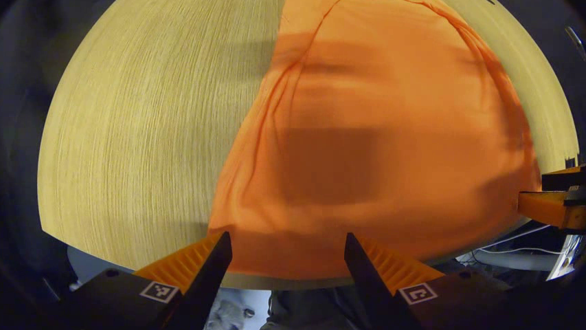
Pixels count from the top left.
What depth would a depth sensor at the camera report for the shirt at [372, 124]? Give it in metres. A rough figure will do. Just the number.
0.18

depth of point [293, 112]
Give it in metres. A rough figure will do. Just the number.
0.18

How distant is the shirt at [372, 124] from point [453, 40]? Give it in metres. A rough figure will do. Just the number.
0.21

